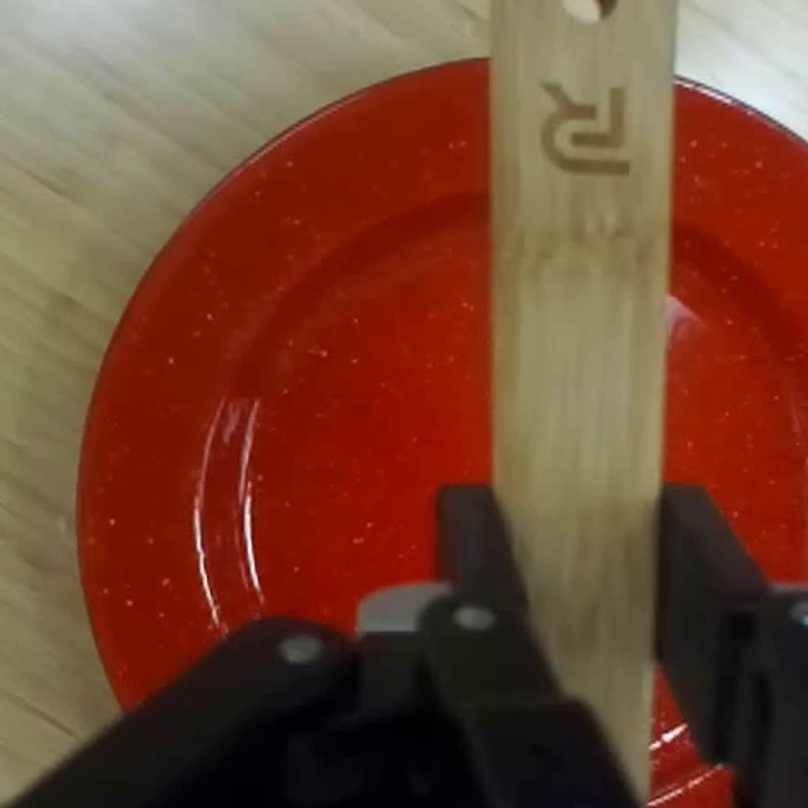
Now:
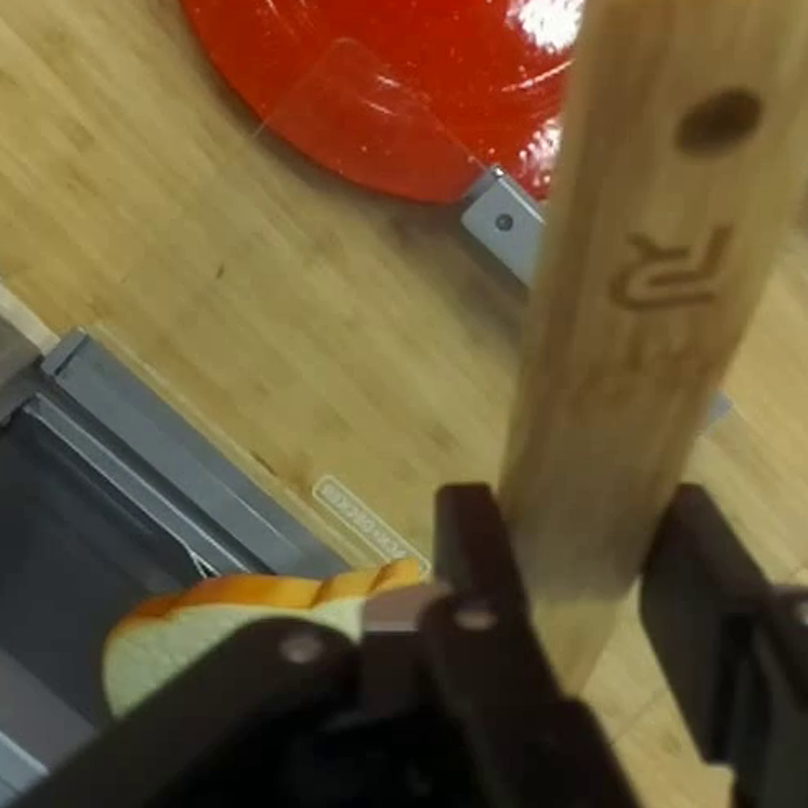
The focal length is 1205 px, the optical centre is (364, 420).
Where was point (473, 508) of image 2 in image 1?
on the gripper
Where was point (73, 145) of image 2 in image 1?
out of view
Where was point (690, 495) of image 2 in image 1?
on the gripper
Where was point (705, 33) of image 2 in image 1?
moved
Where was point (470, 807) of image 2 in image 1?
on the gripper
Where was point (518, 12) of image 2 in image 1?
hidden
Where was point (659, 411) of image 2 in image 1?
moved
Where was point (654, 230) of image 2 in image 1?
moved
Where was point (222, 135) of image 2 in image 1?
out of view
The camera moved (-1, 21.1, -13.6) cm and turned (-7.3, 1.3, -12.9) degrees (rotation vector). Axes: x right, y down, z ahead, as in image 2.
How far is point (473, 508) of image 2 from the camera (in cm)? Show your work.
Same point in image 1: it moves with the camera, so can't triangulate
Estimated depth ~ 15.8 cm
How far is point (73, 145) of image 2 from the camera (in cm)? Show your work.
Same point in image 1: out of view, so can't triangulate
Estimated depth ~ 52.3 cm
